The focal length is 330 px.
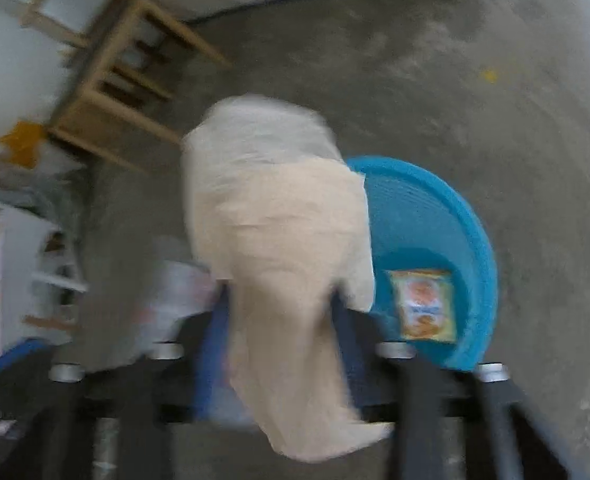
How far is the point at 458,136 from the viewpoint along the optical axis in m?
0.44

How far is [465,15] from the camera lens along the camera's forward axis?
0.47m

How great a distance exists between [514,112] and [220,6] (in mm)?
1157

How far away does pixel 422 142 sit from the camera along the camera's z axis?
478 mm

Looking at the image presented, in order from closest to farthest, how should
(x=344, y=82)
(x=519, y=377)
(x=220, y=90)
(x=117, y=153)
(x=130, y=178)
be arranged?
(x=519, y=377) < (x=344, y=82) < (x=220, y=90) < (x=130, y=178) < (x=117, y=153)

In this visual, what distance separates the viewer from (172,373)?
0.07 metres

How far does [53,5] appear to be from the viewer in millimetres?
924

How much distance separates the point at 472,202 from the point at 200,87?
93.4cm

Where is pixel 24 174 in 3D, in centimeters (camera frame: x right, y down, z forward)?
(-138.5, -30.0, 121.7)

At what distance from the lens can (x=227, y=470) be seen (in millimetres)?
513

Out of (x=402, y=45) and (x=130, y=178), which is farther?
(x=130, y=178)

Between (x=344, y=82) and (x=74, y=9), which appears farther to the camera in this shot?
(x=74, y=9)

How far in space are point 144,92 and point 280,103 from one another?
3.122 feet

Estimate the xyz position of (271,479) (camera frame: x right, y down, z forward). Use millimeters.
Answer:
(-35, 424, 459)

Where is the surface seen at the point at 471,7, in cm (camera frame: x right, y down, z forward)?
(36.6, -45.4, 45.9)

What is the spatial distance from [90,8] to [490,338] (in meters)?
1.91

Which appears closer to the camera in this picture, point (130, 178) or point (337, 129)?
point (337, 129)

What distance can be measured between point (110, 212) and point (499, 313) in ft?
4.29

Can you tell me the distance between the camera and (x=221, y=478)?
514mm

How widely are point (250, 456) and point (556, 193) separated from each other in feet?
2.11

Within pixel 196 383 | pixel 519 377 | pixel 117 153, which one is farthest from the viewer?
pixel 117 153

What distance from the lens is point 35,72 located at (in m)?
1.38

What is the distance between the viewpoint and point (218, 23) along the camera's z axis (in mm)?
1103
